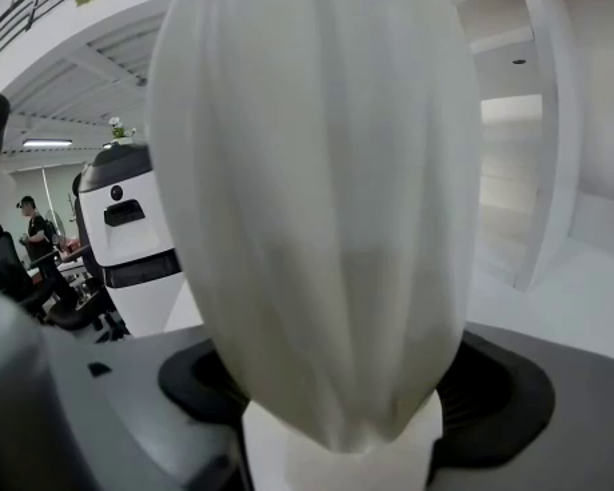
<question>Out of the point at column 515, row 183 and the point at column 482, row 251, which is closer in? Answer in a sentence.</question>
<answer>The point at column 482, row 251 is closer to the camera.</answer>
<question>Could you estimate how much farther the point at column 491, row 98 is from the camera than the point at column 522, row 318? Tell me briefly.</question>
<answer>About 15cm further away.</answer>
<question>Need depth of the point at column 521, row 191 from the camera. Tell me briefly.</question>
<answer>Estimated at 24cm.</answer>
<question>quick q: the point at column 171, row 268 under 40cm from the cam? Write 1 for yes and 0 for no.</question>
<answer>0</answer>
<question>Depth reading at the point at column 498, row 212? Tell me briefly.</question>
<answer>Somewhere near 27cm.</answer>
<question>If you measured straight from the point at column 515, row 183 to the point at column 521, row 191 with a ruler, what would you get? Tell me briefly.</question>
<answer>2cm</answer>
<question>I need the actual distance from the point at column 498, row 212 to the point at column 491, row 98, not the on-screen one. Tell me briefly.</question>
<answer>Somewhere around 27cm.</answer>
